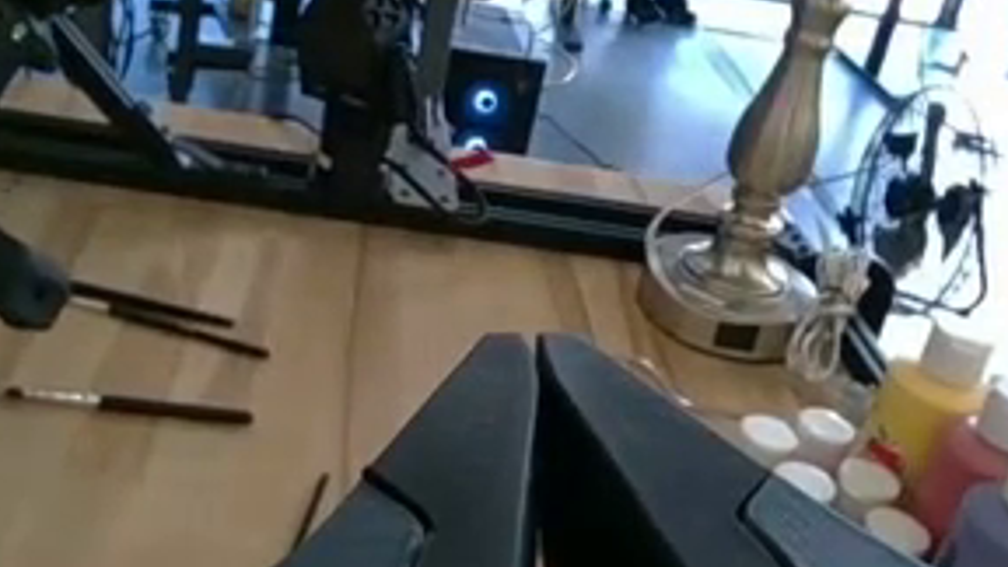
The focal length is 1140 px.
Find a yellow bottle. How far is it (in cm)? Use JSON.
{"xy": [936, 383], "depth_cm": 50.6}
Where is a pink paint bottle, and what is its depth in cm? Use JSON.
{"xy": [978, 453], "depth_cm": 46.4}
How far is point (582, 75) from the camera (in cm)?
396.0
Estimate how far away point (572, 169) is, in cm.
103.4
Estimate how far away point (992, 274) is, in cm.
320.9
